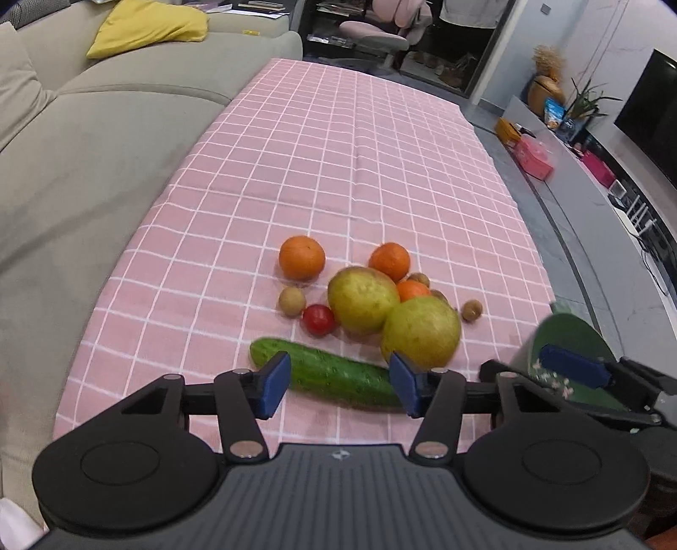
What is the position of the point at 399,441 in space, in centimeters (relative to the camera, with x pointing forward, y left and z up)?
(25.1, -5.2, -14.2)

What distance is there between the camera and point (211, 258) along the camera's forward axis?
0.317 metres

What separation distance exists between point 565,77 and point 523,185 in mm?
1331

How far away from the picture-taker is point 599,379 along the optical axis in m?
0.157

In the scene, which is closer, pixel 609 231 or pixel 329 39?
pixel 609 231

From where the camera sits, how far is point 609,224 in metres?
1.217

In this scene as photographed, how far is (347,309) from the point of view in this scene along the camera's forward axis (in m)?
0.271

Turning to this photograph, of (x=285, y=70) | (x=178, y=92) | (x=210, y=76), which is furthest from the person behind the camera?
(x=285, y=70)

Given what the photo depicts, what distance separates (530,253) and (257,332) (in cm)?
45.9

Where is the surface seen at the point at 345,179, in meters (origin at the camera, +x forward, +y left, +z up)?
(0.451, -0.005, 0.151)

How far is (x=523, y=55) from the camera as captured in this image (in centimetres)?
194.8

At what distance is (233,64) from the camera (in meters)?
0.690

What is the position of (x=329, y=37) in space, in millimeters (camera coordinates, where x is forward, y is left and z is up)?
(2084, 99, 2075)

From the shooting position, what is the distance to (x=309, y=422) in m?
0.245

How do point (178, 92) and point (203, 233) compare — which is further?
point (178, 92)

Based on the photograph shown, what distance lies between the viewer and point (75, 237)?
285 mm

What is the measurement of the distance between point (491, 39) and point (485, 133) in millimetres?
1218

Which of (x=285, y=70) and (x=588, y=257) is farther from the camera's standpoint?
(x=588, y=257)

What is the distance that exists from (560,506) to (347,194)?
1.406 ft

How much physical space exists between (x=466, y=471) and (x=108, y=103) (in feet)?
2.633

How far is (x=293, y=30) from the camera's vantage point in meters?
2.004

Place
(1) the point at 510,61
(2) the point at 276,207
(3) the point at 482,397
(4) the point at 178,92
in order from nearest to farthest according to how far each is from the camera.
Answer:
(3) the point at 482,397 < (2) the point at 276,207 < (4) the point at 178,92 < (1) the point at 510,61

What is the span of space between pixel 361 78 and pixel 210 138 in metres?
0.576
